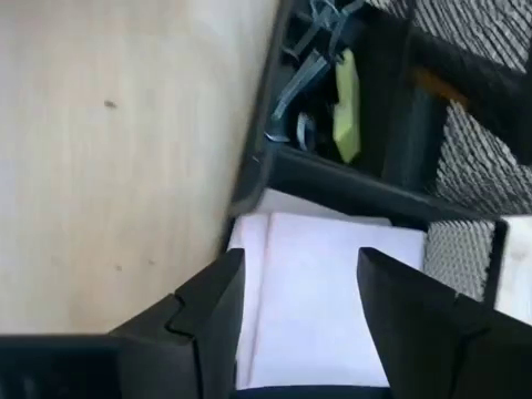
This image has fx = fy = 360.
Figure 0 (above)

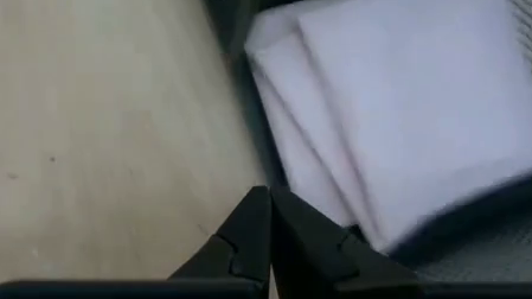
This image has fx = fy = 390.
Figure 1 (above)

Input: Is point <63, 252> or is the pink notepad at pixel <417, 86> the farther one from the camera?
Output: The farther one is the pink notepad at pixel <417, 86>.
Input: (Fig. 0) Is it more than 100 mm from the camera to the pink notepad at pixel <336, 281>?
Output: yes
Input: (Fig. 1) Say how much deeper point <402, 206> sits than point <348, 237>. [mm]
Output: Around 66 mm, I think.
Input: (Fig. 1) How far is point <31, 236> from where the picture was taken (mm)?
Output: It's 115 mm away.
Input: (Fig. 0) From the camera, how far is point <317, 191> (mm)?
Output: The depth is 164 mm.
